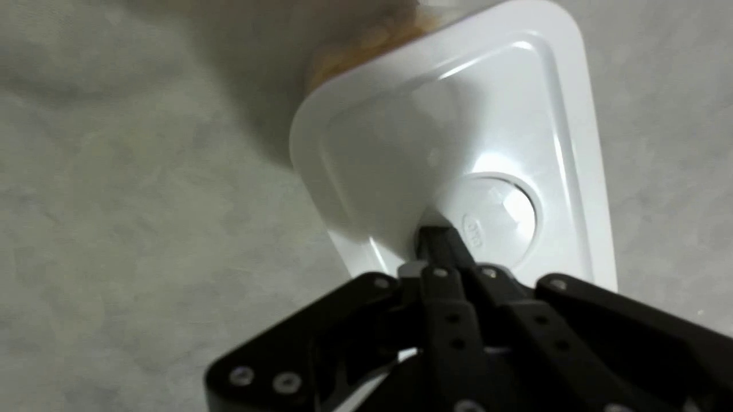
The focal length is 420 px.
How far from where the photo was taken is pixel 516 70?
0.146m

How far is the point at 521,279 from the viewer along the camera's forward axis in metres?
0.187

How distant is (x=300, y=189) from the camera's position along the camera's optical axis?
335 millimetres

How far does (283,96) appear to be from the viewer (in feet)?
0.982

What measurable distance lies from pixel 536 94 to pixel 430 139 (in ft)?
0.133

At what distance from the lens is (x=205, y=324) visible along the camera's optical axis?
388 millimetres

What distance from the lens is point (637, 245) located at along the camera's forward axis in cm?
40.3

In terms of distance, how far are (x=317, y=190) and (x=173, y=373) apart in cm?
34.6

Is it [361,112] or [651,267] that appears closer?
[361,112]

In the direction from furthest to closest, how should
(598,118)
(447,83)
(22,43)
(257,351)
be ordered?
(598,118)
(22,43)
(447,83)
(257,351)

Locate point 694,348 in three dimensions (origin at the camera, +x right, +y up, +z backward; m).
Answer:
(0.073, -0.032, -0.094)

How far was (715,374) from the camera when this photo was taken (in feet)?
0.290

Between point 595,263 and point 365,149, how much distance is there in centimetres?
11.3

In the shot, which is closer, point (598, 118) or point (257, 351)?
point (257, 351)

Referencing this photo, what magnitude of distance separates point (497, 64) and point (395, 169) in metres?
0.051

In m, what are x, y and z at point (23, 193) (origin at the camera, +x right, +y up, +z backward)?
(-0.253, 0.011, -0.310)

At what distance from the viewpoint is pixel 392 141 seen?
0.510ft

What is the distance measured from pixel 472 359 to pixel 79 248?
1.169 ft

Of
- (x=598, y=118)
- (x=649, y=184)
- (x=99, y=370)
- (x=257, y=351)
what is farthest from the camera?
(x=99, y=370)

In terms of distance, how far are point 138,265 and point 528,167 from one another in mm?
321

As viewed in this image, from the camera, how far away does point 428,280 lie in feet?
0.403

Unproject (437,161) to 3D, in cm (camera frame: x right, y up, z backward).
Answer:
(2.6, 1.8, -16.0)

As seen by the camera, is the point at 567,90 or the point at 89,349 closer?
the point at 567,90
